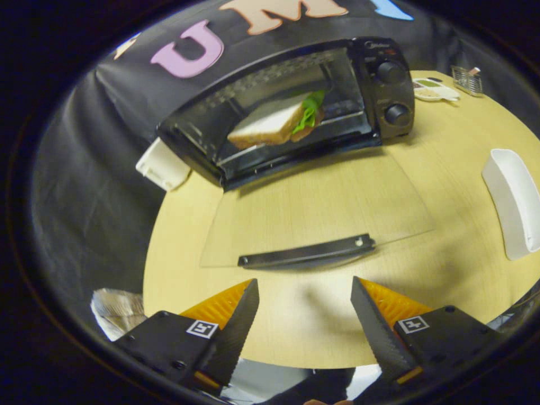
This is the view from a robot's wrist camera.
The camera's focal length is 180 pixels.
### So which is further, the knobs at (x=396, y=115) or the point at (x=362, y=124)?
The point at (x=362, y=124)

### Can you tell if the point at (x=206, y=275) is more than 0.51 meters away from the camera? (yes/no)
No

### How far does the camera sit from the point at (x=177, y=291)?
~30.5 centimeters

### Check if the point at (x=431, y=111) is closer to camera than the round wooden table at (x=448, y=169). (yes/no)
No

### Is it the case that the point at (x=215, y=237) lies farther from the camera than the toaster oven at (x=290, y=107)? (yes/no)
Yes

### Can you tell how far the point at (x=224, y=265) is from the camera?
~26.5 centimeters

